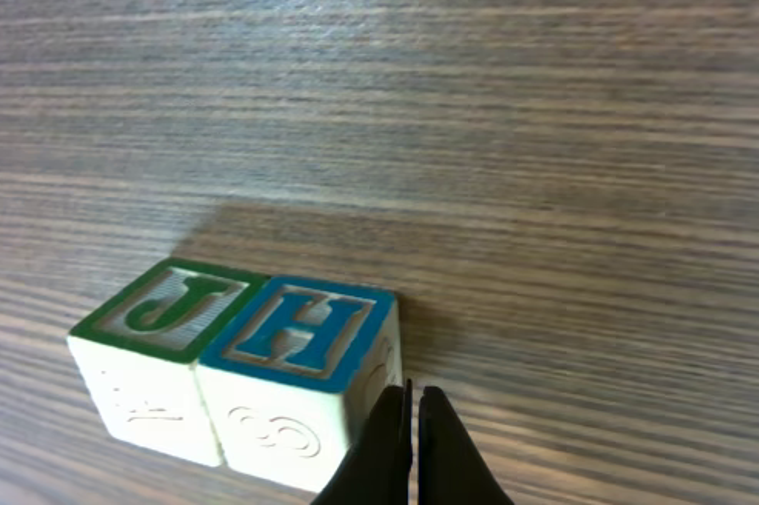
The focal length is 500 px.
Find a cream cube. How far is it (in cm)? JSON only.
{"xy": [300, 364], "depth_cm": 9.1}
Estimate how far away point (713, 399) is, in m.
0.099
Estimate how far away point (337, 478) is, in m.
0.061
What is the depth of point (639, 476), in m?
0.114
